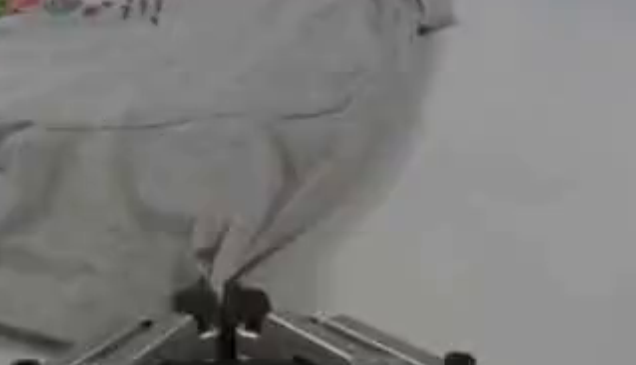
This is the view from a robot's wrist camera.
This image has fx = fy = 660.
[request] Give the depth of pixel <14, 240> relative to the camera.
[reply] 0.253 m
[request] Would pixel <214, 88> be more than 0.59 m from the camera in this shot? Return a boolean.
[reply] false
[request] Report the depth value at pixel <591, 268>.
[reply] 0.256 m
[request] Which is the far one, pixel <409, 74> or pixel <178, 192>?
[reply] pixel <409, 74>
